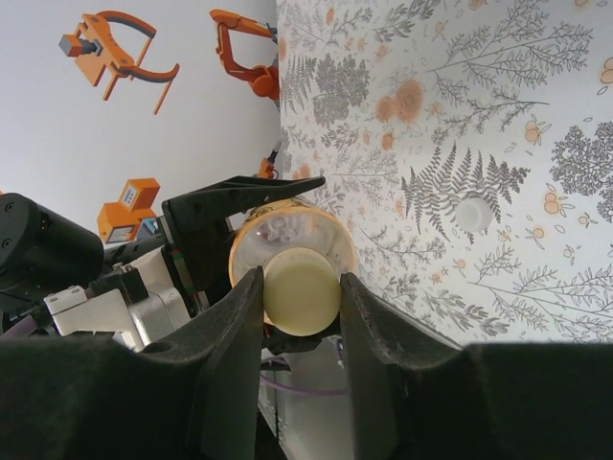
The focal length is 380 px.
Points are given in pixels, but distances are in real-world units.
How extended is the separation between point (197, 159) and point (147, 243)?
0.52 meters

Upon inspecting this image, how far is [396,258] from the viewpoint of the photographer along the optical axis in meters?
0.48

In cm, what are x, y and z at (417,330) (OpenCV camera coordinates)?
(2.5, 2.4, 8.7)

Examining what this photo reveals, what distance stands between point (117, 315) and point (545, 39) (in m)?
0.34

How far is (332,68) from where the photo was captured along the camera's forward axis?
0.55m

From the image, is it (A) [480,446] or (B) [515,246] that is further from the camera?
(B) [515,246]

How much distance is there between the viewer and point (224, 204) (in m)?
0.25

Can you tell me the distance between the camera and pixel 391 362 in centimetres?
6.5

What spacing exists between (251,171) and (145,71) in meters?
0.27

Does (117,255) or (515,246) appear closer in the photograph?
(117,255)

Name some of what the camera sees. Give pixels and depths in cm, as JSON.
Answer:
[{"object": "patterned table", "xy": [536, 96], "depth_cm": 29.4}, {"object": "pale yellow-green cap", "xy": [302, 305], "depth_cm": 14.4}, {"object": "white cap", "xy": [474, 214], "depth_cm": 36.0}, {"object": "white cup", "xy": [288, 229], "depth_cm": 17.4}]

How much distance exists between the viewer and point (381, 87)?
0.46 metres

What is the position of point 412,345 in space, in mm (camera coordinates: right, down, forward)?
(21, 23, 75)

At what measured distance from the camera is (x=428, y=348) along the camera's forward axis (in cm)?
7.3

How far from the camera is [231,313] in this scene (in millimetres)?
97

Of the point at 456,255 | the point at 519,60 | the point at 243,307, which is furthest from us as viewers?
the point at 456,255

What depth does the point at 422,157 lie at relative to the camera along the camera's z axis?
412mm

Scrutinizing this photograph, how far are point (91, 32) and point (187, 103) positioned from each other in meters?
0.18
